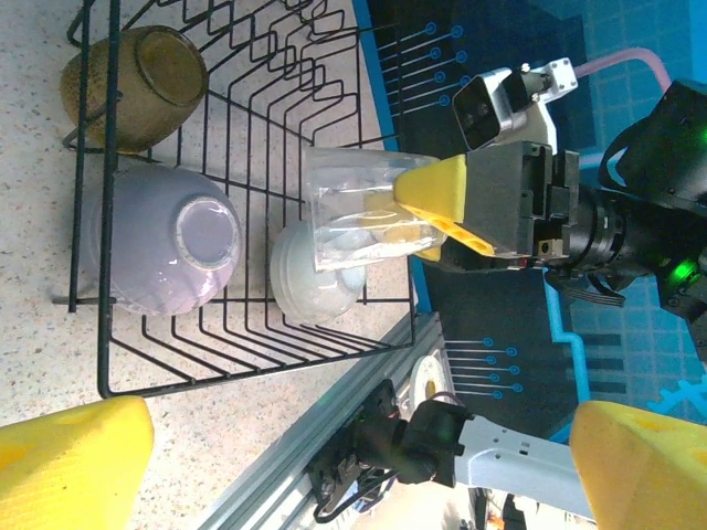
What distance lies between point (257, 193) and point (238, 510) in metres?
0.313

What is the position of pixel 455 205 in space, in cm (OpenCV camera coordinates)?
(5.0, -2.9, 21.2)

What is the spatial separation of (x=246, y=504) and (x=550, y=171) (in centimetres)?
39.7

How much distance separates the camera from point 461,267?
11.75 inches

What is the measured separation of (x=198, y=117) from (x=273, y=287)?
0.577 feet

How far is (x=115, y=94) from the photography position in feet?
0.735

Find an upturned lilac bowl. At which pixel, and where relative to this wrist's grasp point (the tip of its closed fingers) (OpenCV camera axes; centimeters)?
(167, 236), offset (-12.0, -5.2, 18.1)

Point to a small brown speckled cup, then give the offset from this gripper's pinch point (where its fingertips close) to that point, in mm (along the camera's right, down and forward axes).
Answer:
[138, 83], offset (-129, -142, 160)

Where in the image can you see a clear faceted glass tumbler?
[354,211]

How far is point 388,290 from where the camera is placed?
67.4 cm

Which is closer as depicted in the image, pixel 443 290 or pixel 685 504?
pixel 685 504

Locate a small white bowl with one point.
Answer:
(315, 277)

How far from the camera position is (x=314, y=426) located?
50.6cm

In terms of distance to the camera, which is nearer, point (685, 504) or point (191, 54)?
point (685, 504)

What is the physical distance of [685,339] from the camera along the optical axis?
2.022 feet

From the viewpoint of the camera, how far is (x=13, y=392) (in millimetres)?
270

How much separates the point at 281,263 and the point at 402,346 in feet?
0.494

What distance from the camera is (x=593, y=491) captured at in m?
0.085

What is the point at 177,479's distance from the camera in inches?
14.04

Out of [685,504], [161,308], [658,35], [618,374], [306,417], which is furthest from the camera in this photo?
[618,374]

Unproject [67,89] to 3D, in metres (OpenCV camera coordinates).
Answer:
(-0.192, -0.117, 0.286)
